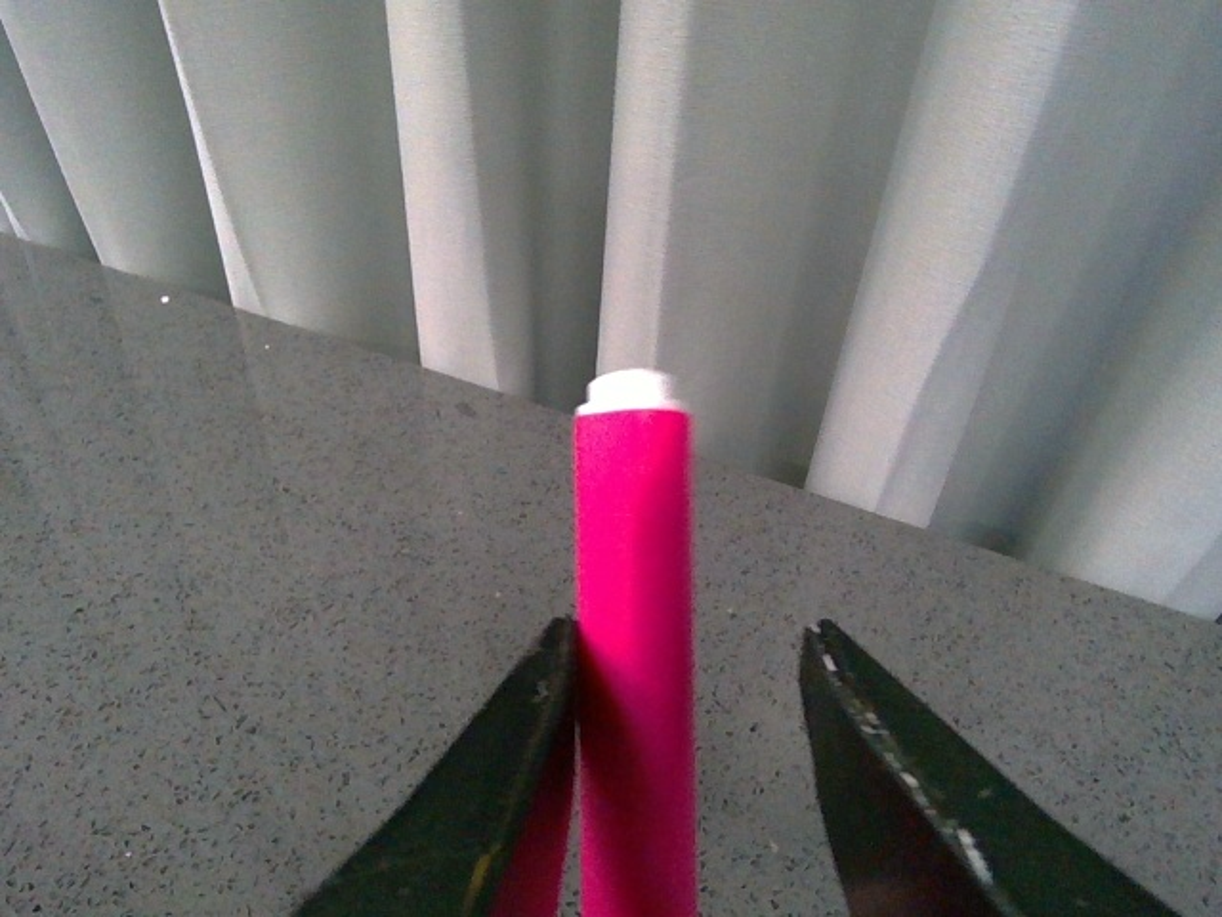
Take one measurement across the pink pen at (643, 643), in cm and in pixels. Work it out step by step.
Physical size ≈ 1.4 cm
Endpoints: (579, 644), (692, 643)
Size in the image = √((692 - 579)² + (644 - 643)²) = 113 px
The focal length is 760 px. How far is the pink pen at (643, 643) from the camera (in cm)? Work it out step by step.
Distance = focal length · physical size / size in the image = 760 · 1.4 / 113 = 9.4 cm
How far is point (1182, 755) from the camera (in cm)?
27.3
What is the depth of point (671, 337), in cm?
37.7
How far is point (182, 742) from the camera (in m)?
0.25
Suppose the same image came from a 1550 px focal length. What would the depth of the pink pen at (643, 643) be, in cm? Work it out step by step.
Distance = focal length · physical size / size in the image = 1550 · 1.4 / 113 = 19.2 cm
